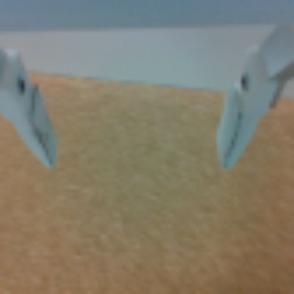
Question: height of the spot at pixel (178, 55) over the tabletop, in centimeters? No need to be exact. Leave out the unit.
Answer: 3

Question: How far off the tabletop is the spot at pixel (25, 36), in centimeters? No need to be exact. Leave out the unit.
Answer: 4

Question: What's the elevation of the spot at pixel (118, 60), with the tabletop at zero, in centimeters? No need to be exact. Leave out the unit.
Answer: 2

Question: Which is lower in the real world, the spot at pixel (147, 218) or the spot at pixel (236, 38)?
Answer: spot at pixel (147, 218)

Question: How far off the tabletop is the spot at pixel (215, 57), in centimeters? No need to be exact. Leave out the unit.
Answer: 3

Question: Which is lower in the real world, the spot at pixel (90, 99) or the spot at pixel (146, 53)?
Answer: spot at pixel (90, 99)

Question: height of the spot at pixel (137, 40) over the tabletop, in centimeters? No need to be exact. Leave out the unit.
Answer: 4

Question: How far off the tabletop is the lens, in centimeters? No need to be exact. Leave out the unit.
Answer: 35

